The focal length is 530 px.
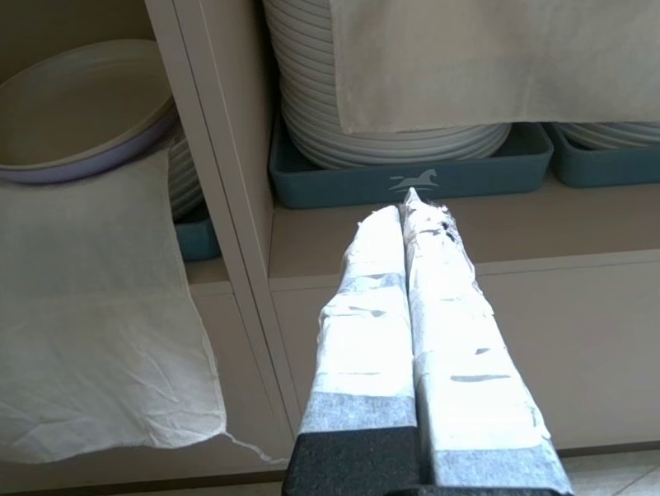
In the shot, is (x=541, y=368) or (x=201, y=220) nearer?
(x=201, y=220)

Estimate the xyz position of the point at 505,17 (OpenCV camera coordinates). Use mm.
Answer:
(126, -165, 370)

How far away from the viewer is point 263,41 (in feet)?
1.491

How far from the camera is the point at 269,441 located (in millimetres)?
609

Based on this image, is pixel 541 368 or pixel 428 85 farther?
pixel 541 368

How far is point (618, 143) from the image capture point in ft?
1.472

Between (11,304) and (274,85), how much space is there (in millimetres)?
293

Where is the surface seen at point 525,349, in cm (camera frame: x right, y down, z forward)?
(18.7, 9.7, 49.2)

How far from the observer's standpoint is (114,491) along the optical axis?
708mm

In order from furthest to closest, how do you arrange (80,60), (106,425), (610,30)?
1. (80,60)
2. (106,425)
3. (610,30)

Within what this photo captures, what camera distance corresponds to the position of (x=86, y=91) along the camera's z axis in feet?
1.706

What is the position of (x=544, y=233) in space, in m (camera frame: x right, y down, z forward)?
(0.181, -0.013, 0.434)

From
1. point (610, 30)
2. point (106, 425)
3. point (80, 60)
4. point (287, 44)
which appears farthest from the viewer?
point (80, 60)

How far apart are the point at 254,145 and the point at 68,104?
0.705 feet

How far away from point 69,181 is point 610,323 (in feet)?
1.572

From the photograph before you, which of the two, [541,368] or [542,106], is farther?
[541,368]

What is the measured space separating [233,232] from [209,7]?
6.11 inches

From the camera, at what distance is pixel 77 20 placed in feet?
2.032

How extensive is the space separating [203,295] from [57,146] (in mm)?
177

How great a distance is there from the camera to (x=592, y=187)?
46.8 cm

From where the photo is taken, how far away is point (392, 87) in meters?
0.404

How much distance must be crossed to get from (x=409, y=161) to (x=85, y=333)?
309 mm

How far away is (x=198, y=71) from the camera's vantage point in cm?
31.3
